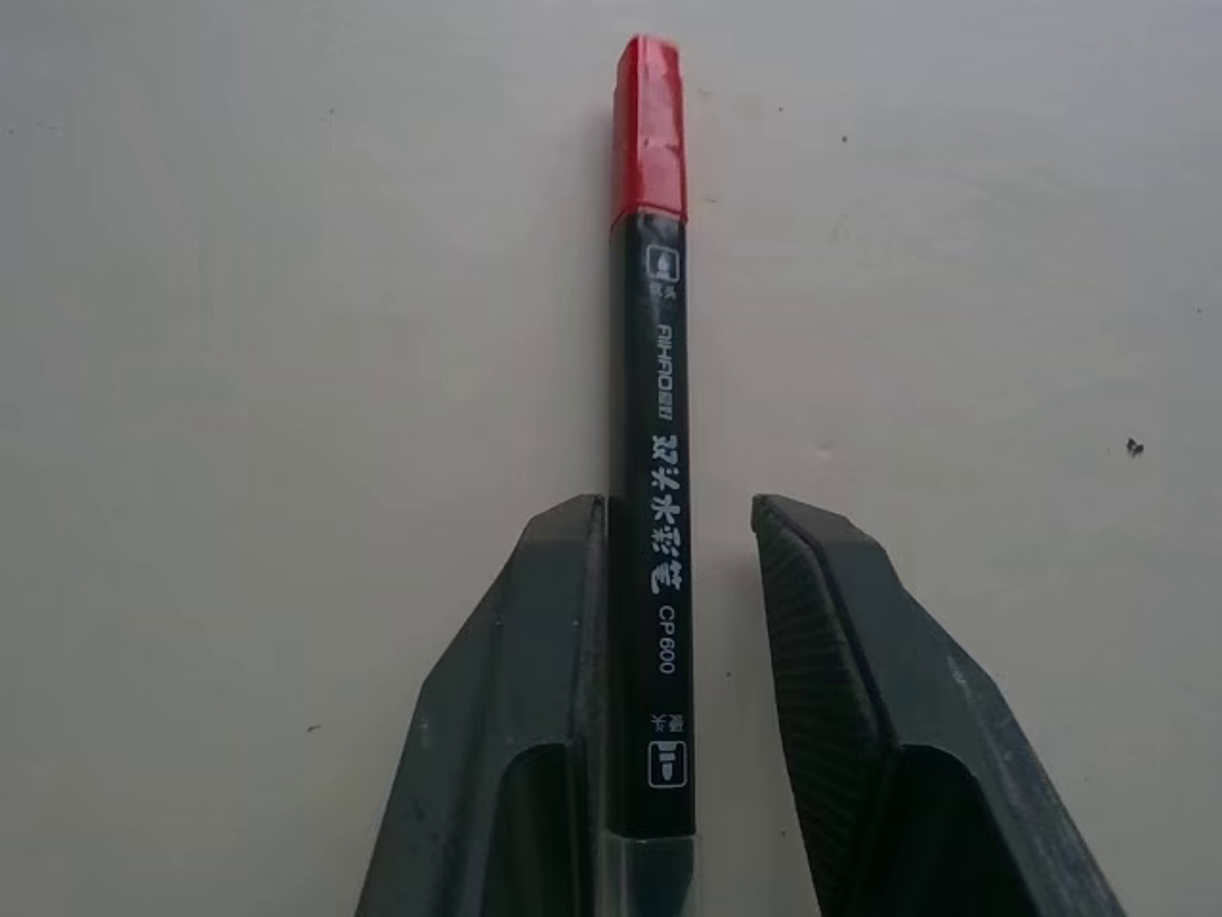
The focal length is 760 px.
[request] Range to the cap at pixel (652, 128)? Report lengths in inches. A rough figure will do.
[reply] ~4 in.
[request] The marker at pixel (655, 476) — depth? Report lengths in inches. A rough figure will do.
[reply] ~4 in.
